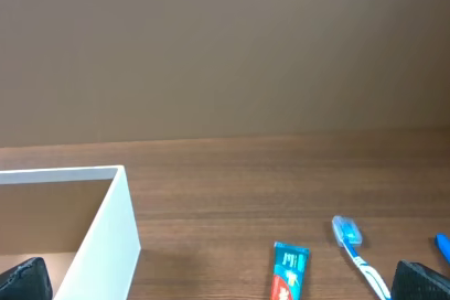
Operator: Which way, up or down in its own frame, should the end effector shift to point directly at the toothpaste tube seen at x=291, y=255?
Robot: down
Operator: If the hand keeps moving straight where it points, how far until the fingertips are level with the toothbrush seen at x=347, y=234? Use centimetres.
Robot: 22.9 cm
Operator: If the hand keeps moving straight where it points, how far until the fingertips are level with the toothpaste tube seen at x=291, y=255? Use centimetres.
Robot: 20.1 cm
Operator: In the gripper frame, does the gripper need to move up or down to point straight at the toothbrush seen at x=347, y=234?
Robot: down
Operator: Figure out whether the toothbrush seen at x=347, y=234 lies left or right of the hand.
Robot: right
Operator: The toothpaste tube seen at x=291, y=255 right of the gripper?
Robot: yes
